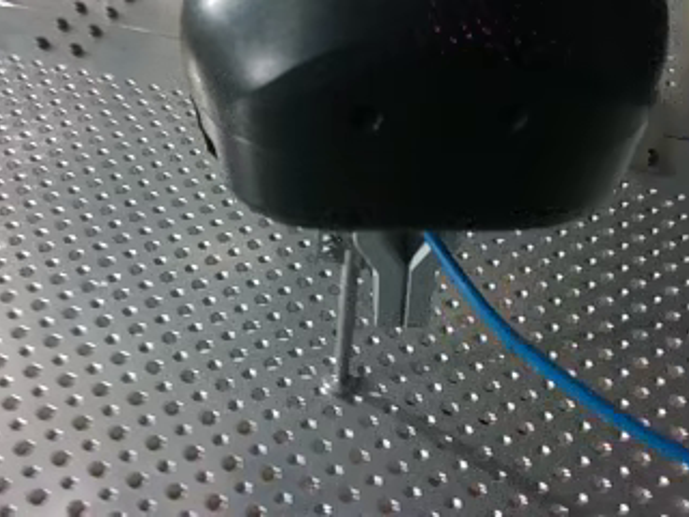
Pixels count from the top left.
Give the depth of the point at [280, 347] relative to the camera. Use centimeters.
36.8 cm.

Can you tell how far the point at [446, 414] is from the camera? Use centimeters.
34.5 cm.

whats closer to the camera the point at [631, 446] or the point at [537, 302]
The point at [631, 446].

